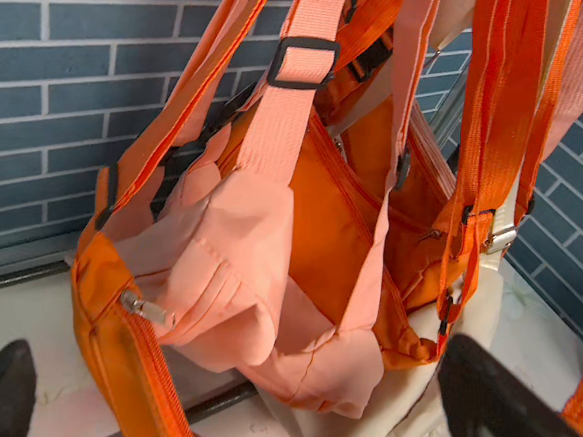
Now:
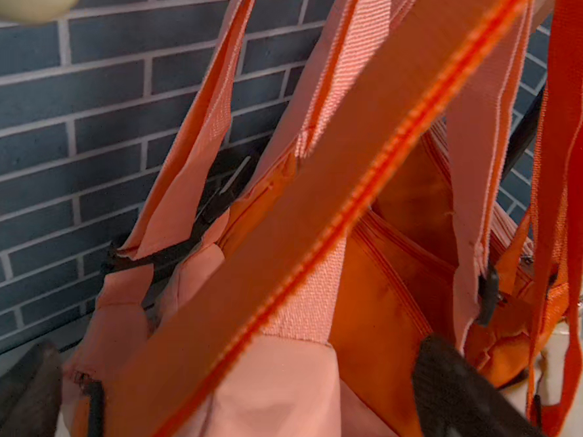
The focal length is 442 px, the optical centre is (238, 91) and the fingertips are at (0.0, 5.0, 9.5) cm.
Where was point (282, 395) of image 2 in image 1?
[255, 212]
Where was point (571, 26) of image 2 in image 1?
out of view
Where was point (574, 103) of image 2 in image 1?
[483, 46]
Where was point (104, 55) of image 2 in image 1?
out of view
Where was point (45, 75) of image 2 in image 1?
[102, 2]
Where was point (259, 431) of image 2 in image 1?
[236, 230]
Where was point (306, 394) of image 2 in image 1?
[271, 214]
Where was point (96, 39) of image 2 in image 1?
out of view
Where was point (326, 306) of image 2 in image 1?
[289, 161]
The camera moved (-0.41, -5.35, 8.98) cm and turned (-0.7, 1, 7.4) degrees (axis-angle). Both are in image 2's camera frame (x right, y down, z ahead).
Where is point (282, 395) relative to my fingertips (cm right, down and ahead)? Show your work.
Same point in image 1: (255, 212)
Lens distortion: small
With the camera's turn undone = (255, 212) rotated by (0.7, -1, -7.4) degrees = (262, 203)
Disparity in y = 203 - 395 = -192 px
Pixels from centre = 203 - 91 = 112 px
Depth = (focal length * move down - pixels from centre * move ahead) / disparity = (442 * (-5.35) - 112 * 8.98) / (-192) = (-2364.7 - 1005.76) / (-192) = -3370.46 / (-192) = 17.6 cm
Right of the camera ~ 1.8 cm
Down from the camera ~ 11.3 cm
Offset = (right, down, depth) - fingertips = (1.8, 11.3, 17.6) - (0.0, 5.0, 9.5) = (1.8, 6.3, 8.1) cm
Between the fingers? no
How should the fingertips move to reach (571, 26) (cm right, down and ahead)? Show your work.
Same point in image 1: out of view, so can't triangulate
Depth ~ 20.5 cm
Right of the camera = (x - centre x) * depth / focal length = (571 - 238) * 20.5 / 442 = 15.4 cm
Down from the camera = (y - centre y) * depth / focal length = (26 - 91) * 20.5 / 442 = -3.0 cm
Offset = (right, down, depth) - fingertips = (15.4, -3.0, 20.5) - (0.0, 5.0, 9.5) = (15.4, -8.0, 11.0) cm
Between the fingers? no
